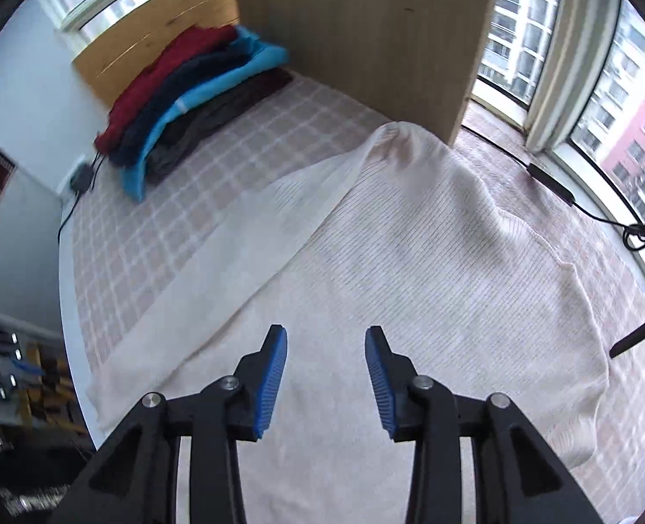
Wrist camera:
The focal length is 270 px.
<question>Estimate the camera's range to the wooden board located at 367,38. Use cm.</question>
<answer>24</answer>
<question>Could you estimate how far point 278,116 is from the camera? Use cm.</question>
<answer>33</answer>
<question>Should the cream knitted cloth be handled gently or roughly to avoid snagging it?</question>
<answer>Gently</answer>
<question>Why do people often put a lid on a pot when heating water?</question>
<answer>A lid traps heat so the water boils faster.</answer>
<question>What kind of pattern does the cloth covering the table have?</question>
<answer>Checkered</answer>
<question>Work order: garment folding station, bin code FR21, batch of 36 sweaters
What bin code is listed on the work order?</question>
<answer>Bin code FR21</answer>
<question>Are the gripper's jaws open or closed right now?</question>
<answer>Open</answer>
